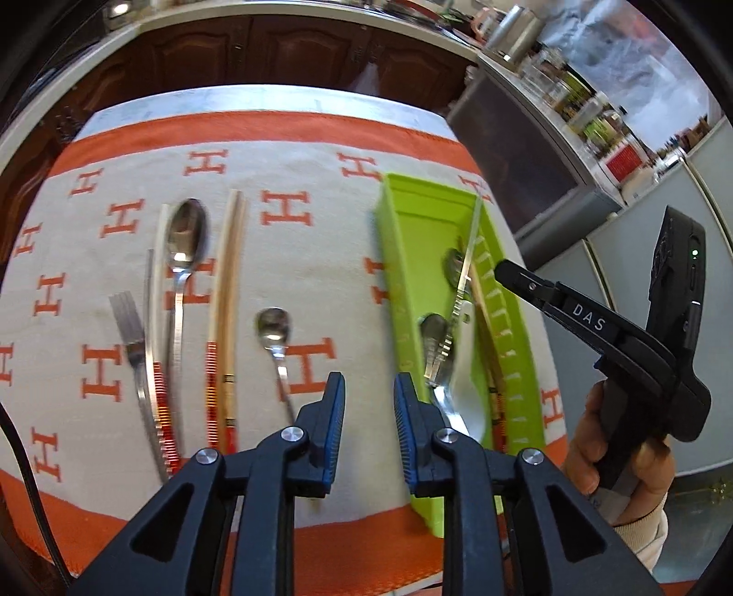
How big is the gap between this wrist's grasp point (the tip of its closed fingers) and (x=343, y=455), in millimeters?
90

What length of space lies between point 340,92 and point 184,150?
0.28m

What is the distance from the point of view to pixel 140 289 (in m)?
0.18

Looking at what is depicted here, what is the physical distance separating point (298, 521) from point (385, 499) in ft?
0.22

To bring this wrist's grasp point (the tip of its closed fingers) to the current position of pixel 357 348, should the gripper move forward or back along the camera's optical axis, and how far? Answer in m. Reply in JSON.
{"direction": "forward", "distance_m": 0.088}

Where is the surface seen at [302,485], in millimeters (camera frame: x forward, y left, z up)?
(65, 17, -48)

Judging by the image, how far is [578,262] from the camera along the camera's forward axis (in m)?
0.49

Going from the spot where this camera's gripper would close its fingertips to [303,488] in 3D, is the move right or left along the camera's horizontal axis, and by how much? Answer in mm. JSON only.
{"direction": "left", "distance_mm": 17}

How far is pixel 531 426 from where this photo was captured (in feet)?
0.66

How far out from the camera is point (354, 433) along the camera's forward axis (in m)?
0.19

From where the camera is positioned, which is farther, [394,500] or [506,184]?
[506,184]

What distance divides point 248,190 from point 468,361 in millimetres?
255

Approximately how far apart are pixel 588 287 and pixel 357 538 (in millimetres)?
626

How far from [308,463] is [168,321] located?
6.93 inches

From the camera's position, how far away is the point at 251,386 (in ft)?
0.60

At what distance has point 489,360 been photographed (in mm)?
244

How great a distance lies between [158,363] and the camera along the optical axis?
16.4 cm

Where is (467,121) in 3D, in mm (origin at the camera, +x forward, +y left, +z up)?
(739, -344, 631)

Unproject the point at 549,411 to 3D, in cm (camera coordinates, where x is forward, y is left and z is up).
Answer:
(25.5, -21.0, -11.4)

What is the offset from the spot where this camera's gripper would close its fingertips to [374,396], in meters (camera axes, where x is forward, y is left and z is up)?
(0.078, -0.007, -0.030)

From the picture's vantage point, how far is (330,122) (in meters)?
0.32

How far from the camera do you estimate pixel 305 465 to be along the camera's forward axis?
0.07 m

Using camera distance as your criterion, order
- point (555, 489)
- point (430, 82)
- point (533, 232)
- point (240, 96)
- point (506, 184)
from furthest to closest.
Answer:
point (430, 82) > point (506, 184) > point (533, 232) > point (240, 96) > point (555, 489)

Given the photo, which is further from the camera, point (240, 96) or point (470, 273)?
point (240, 96)

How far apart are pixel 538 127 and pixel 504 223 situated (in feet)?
1.50

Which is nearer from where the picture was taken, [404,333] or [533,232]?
[404,333]

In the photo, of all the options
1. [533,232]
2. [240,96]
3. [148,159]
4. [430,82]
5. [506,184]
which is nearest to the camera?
[148,159]
